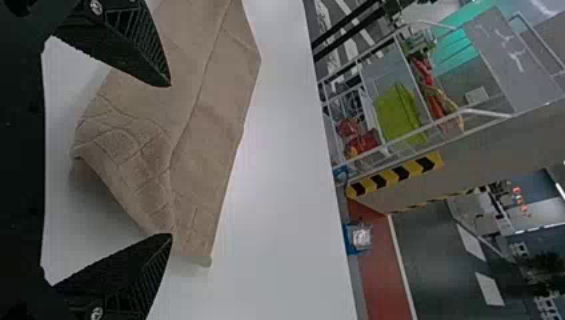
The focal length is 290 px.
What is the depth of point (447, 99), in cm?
147.7
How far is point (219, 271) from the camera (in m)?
0.342
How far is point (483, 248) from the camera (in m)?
7.119
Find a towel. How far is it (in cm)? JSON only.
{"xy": [157, 136], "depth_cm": 32.1}
